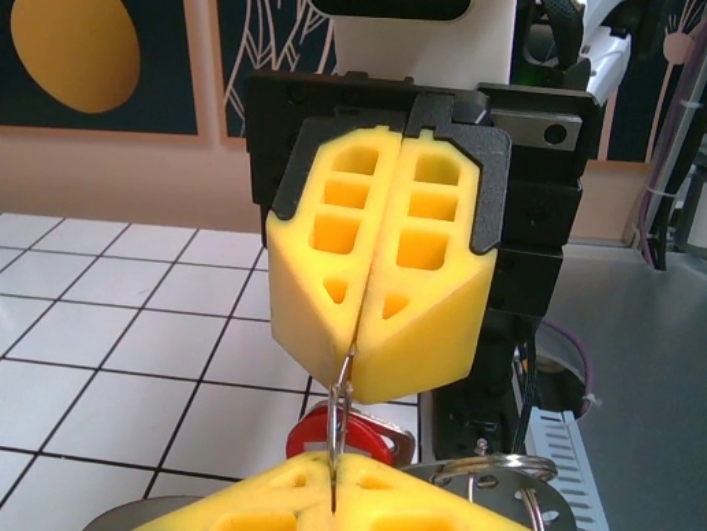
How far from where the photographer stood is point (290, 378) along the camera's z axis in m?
0.496

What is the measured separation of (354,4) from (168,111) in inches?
25.89

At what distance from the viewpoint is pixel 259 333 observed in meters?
0.550

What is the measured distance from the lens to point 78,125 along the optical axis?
0.753 meters

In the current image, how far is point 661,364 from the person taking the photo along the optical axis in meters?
0.540

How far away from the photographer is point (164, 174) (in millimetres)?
776

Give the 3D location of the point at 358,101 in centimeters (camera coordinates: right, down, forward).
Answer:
(0.1, -4.6, 15.5)

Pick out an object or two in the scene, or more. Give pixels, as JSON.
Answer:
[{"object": "red key", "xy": [352, 435]}]

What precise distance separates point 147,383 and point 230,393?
78 mm

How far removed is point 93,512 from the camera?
0.365 m

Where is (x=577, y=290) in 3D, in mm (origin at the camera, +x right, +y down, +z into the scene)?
(263, 30, 649)

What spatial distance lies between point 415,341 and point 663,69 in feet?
2.257

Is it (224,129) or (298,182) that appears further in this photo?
(224,129)

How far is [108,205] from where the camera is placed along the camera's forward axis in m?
0.805

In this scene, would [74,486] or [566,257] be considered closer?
[74,486]

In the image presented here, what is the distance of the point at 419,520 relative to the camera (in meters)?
0.071

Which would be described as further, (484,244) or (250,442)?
(250,442)

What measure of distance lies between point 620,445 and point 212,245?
19.93 inches
